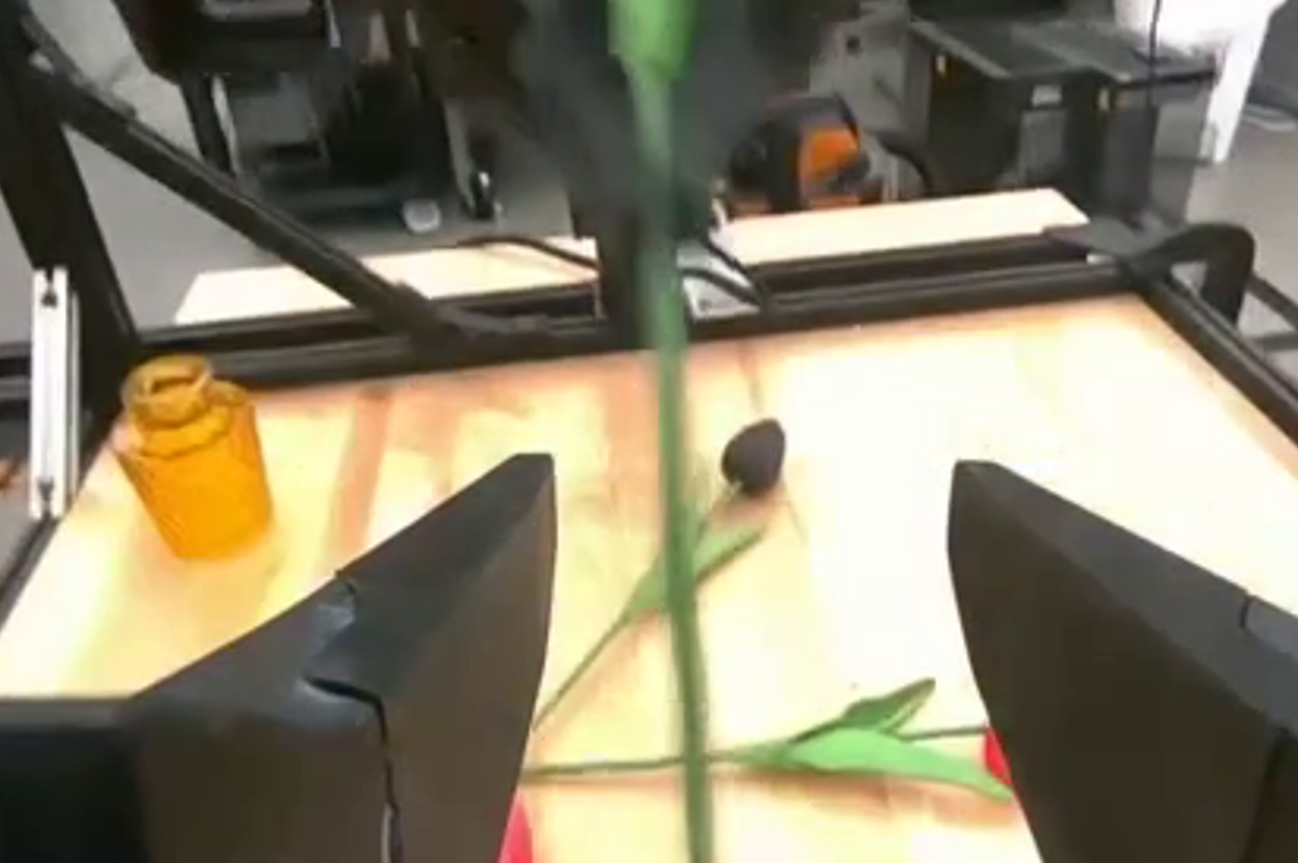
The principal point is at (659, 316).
What translation vector, in inches, points from the camera to the yellow vase? Axes: x right, y down, z forward. (-9.9, 2.7, 21.0)
What are the camera-frame x, y, z coordinates of the green leaf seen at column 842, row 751, in inches? The axes are x right, y down, z forward. (2.9, 7.1, 16.5)
